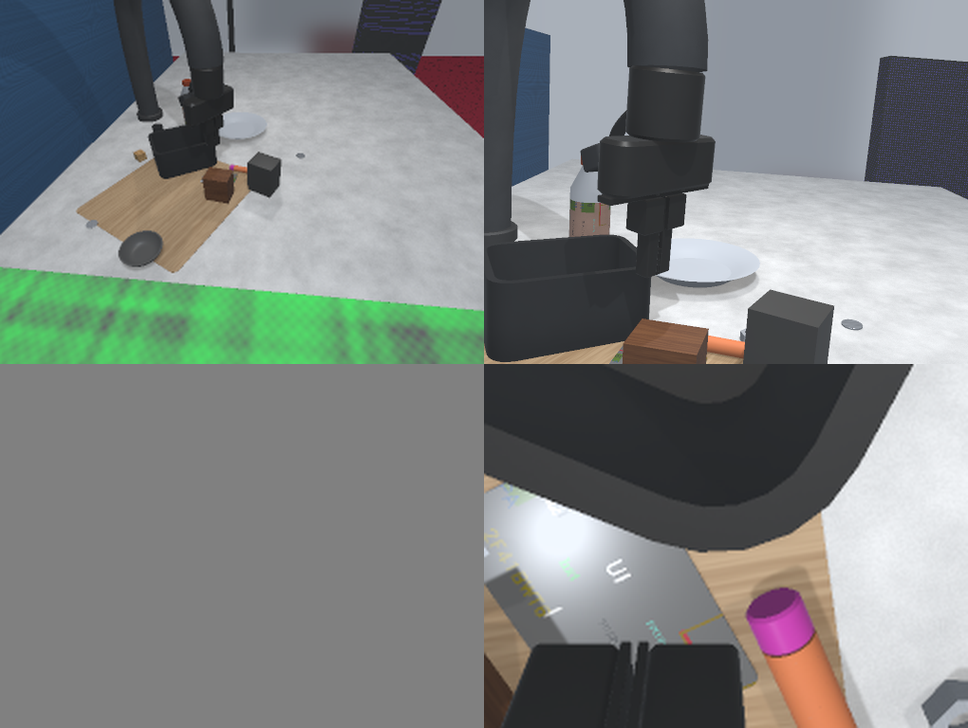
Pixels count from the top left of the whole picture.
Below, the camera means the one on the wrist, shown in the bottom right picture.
Question: Tell me how far it is between the point at (607, 459) and the card near (586, 577). Report lengths in inches.
Answer: 3.5 inches

Question: Measure the straight-line distance from the point at (857, 500) to the point at (811, 711). Report lengths in inches.
Answer: 2.3 inches

Question: Looking at this photo, what's the depth of the card near (586, 577) in inches?
Answer: 7.4 inches

Question: Is the point at (857, 500) or the point at (607, 459) the nearer one?
Answer: the point at (607, 459)

Question: From this vantage point, how far off is the point at (905, 533) in inches?
Answer: 7.4 inches

Question: how far away is the point at (811, 711) from the camera in this shot
Report lengths in inches.
Answer: 7.4 inches

